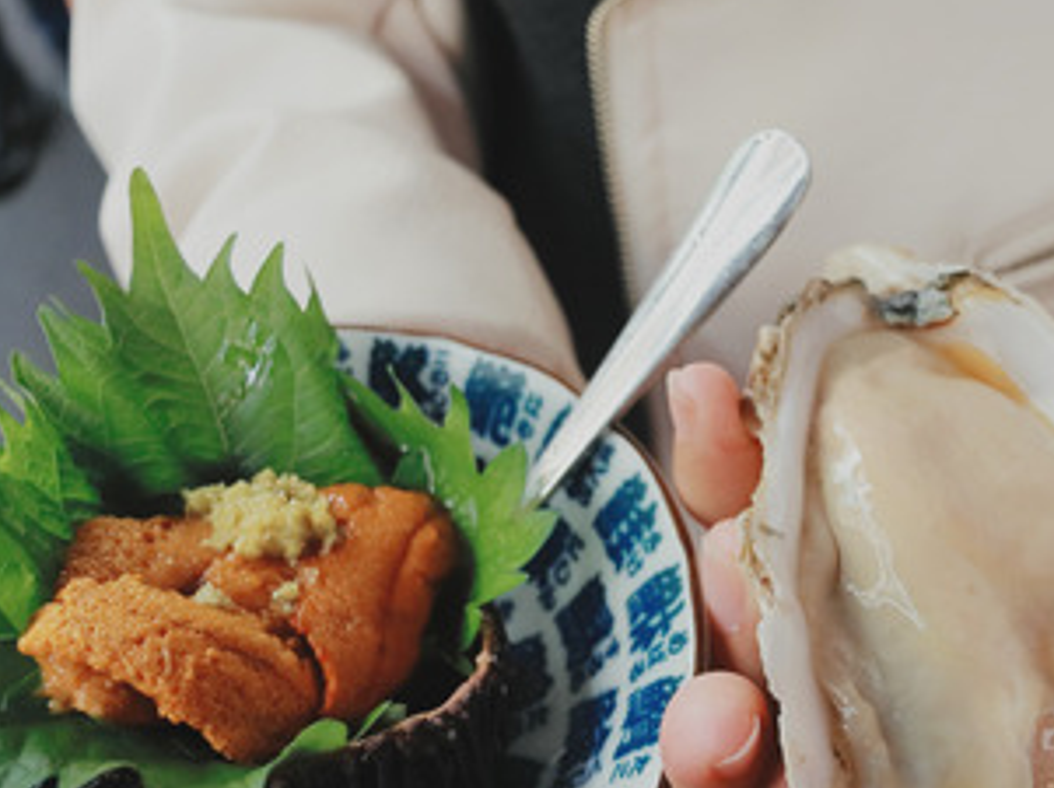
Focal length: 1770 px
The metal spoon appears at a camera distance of 26.2 cm.
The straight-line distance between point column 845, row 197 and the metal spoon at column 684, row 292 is 3.7 cm.
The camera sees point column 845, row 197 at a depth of 28.1 cm.
